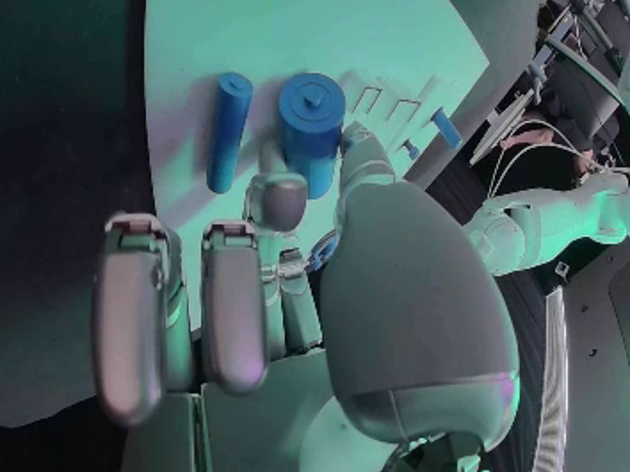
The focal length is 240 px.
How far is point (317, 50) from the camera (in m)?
0.109
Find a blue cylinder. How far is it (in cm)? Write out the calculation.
Location: (228, 130)
Endpoints: (219, 193), (236, 73)
Size in pixels = √((236 − 219)² + (193 − 73)²) = 121 px
Actual size ≈ 5.0 cm
Depth = focal length × actual size / size in pixels = 240 × 5.0 / 121 = 9.9 cm
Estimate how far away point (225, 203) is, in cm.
14.9
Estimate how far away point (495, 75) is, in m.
0.349
